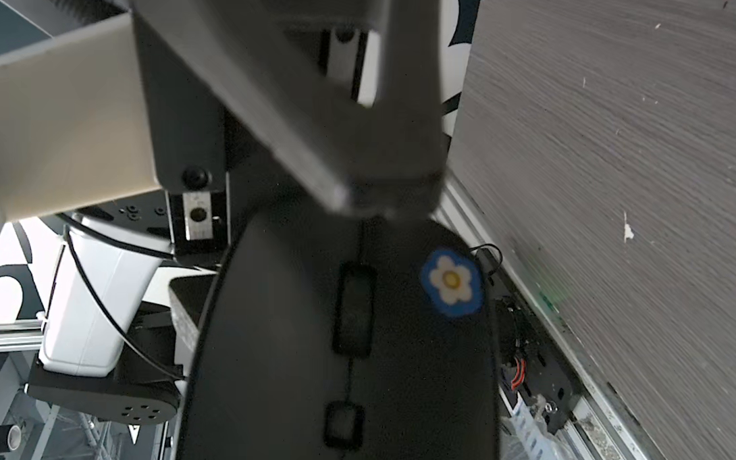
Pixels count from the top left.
At what distance from the camera does the point at <14, 315> appear? Answer: approx. 69.1 cm
What is the direct line distance between the point at <193, 415> and the point at <466, 284>? Answer: approx. 5.4 cm
How much farther off is the point at <56, 383> than the point at <226, 338>? Answer: approx. 26.8 cm
is the point at <432, 185> closer than 8.7 cm to the camera
Reply YES or NO. Answer: YES
How far away from the viewer does the point at <193, 415> sit? Answer: approx. 7.2 cm
What distance separates the point at <466, 284> from the camera? Answer: approx. 8.7 cm
So how far away from us is the point at <334, 328> in this picture? Answer: approx. 8.0 cm
What's the distance between the point at <334, 328> and the point at <14, 315>? Answer: approx. 84.7 cm
